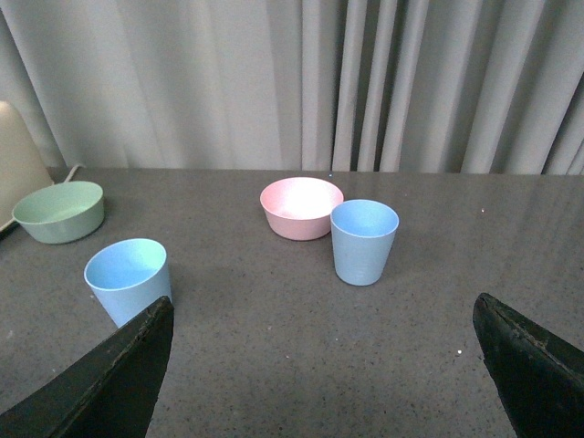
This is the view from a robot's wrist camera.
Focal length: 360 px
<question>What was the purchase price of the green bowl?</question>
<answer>The price of the green bowl cannot be determined from the photo.</answer>
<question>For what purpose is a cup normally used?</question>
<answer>Holding beverages for drinking.</answer>
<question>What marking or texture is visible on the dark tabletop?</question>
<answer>The dark tabletop is marked with small, light-coloured specks.</answer>
<question>How far from the camera would you say point <316, 359> is, in inches? Return JSON.</question>
<answer>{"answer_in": 13.7}</answer>
<question>Point <249, 415> — depth, in inches? Return JSON.</question>
<answer>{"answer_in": 12.0}</answer>
